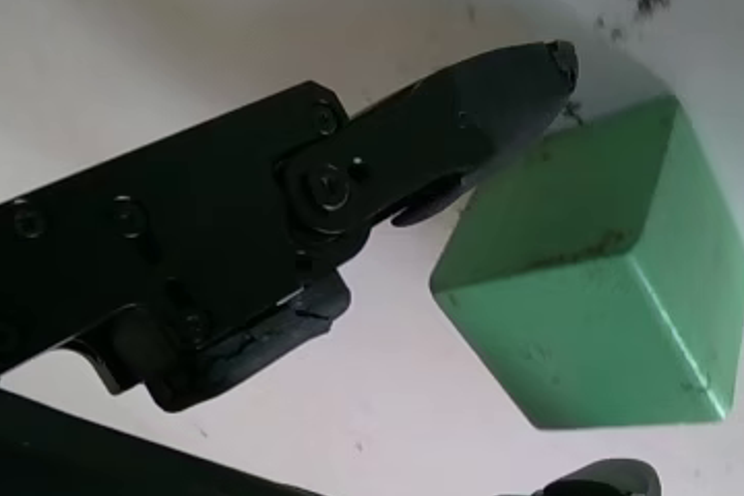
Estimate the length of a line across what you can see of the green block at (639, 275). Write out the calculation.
Actual span ≈ 6.4 cm
Opposite edges: (474, 351), (735, 231)
Span in the image = sqrt((735 - 474)^2 + (351 - 231)^2) = 287 px
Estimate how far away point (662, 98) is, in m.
0.168
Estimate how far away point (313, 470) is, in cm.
38.6
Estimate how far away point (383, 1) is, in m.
0.175
